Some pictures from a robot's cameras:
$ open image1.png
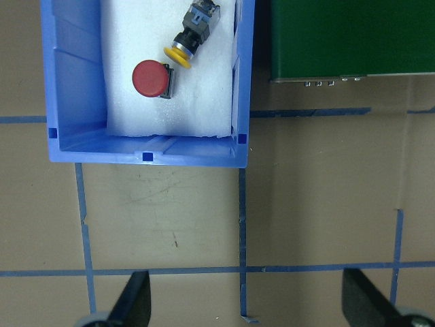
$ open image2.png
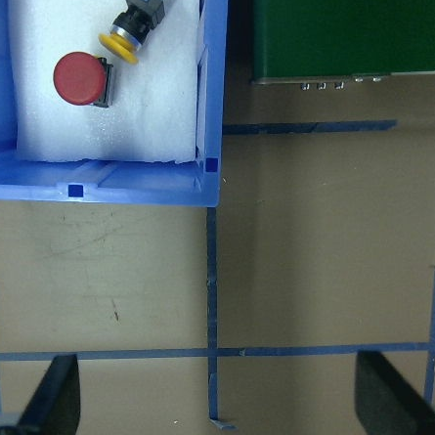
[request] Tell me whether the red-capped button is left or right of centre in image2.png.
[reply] left
